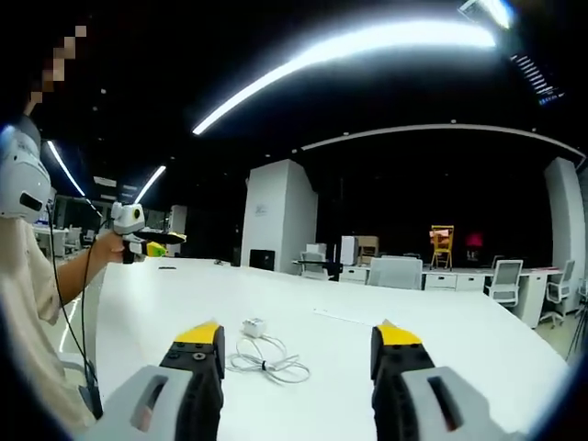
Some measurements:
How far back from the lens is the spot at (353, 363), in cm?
about 26.9 centimeters

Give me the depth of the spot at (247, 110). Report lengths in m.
about 2.197 meters

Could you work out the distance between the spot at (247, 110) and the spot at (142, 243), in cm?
about 252.9 centimeters

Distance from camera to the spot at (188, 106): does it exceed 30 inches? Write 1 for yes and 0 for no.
1

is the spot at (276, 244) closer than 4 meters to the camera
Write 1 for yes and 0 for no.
1

